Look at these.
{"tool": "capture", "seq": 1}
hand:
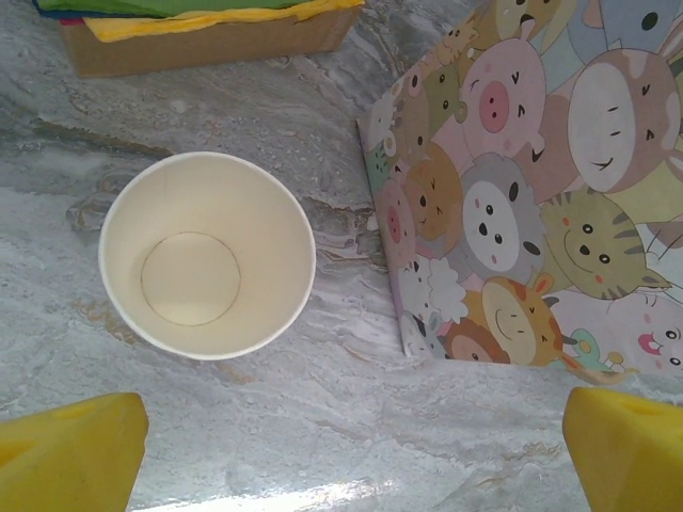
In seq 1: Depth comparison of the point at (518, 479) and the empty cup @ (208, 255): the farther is the point at (518, 479).
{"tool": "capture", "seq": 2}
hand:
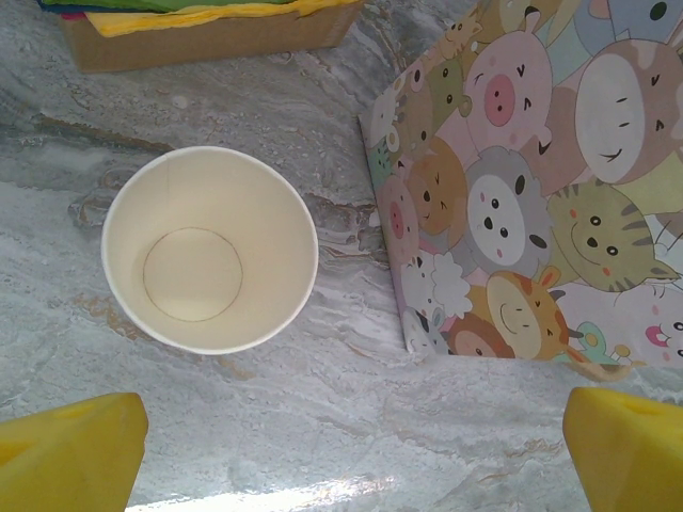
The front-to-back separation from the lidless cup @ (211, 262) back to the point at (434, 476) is 7.2 centimetres.
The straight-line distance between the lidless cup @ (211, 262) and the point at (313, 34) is 19.9 centimetres.
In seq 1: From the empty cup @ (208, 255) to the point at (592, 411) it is 24.0 centimetres.
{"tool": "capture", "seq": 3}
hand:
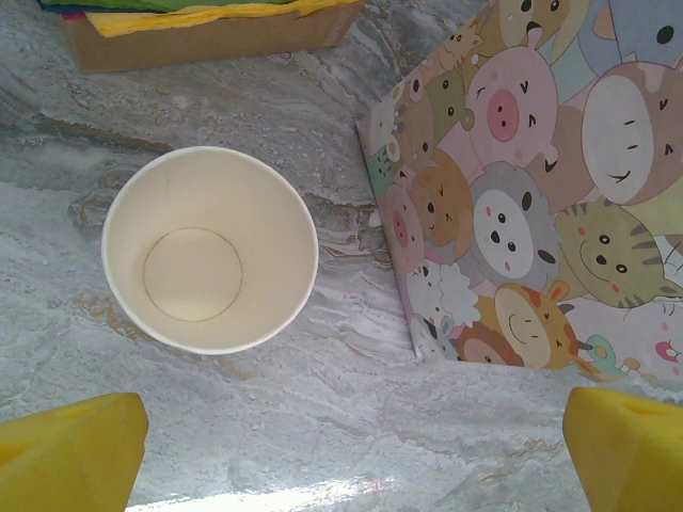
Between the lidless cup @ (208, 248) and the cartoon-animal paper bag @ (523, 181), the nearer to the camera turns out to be the cartoon-animal paper bag.
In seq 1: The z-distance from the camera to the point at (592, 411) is 8.3 centimetres.
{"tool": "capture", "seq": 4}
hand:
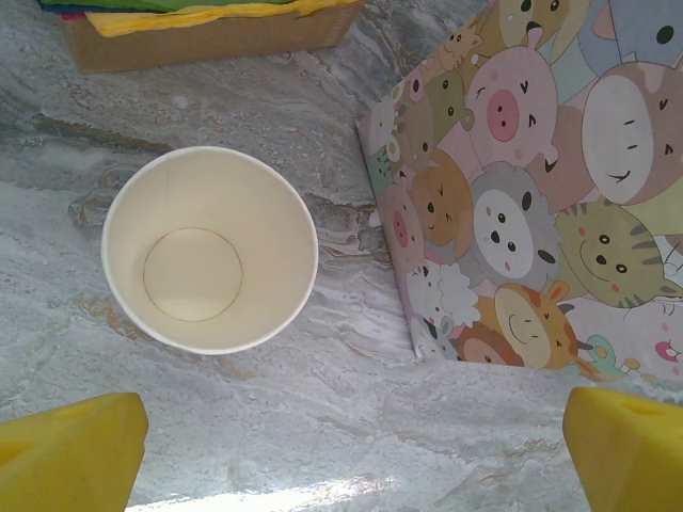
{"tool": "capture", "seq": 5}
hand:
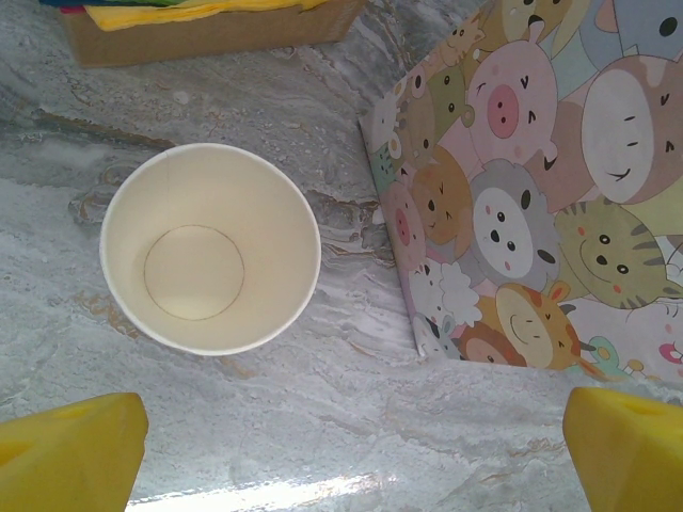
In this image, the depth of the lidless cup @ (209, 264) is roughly 27.1 centimetres.
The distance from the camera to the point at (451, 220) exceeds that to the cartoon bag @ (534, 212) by 6.2 centimetres.
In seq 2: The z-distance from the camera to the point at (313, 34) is 33.0 centimetres.
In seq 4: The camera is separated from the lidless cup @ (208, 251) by 27.5 centimetres.
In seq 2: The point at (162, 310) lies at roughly 25.9 centimetres from the camera.
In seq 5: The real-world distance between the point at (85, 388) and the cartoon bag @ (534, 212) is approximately 27.5 centimetres.
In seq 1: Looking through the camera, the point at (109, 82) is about 28.7 centimetres away.
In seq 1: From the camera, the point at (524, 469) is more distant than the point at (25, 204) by 13.4 centimetres.
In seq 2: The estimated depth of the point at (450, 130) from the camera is 25.5 centimetres.
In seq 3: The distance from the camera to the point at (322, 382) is 31.9 centimetres.
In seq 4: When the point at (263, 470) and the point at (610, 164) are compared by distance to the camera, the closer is the point at (610, 164).
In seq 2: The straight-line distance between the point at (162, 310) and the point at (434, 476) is 25.6 centimetres.
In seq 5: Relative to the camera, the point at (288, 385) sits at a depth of 30.4 centimetres.
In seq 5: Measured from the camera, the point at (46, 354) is 24.6 centimetres away.
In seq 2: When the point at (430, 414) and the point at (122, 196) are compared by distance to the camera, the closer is the point at (122, 196).
